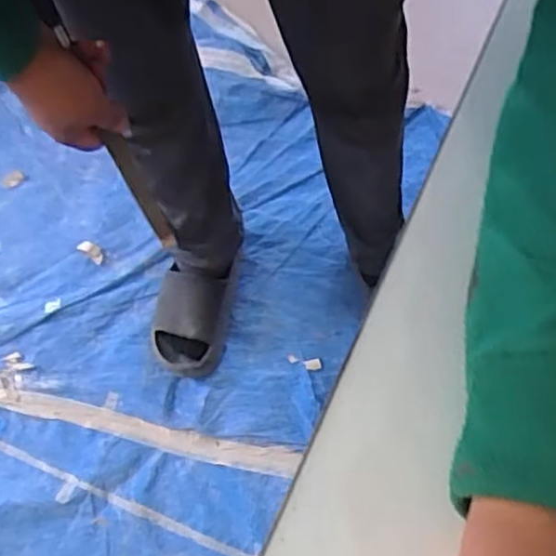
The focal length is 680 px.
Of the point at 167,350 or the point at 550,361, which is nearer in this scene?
the point at 550,361

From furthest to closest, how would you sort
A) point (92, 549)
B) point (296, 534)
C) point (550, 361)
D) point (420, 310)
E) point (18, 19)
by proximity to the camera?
1. point (92, 549)
2. point (18, 19)
3. point (420, 310)
4. point (296, 534)
5. point (550, 361)

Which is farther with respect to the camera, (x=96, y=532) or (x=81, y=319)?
(x=81, y=319)

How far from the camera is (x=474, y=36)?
5.139 ft

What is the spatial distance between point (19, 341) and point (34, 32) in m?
0.692

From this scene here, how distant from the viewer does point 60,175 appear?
1306 mm

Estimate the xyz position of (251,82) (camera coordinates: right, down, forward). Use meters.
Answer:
(-0.039, -0.334, 1.351)

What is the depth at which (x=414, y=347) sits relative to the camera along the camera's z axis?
0.943 feet

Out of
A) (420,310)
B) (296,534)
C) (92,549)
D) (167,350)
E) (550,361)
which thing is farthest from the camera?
(167,350)

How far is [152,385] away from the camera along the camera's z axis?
1.117m

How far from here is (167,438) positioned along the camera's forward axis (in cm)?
108.6

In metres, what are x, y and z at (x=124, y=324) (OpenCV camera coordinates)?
(-0.252, 0.088, 1.173)

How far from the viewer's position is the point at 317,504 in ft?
0.851

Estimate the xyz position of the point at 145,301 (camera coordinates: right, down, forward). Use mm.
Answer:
(-219, 51, 1193)

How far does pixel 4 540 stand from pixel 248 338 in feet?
1.615

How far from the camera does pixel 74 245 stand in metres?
1.258

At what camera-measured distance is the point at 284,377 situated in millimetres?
1107

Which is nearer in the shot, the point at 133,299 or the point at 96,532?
the point at 96,532

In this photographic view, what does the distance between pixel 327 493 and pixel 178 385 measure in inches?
34.75

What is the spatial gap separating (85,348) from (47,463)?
0.198 metres

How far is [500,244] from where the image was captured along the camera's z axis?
0.259 meters

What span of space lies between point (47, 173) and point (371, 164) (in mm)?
609

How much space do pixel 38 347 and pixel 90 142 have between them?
0.575 meters
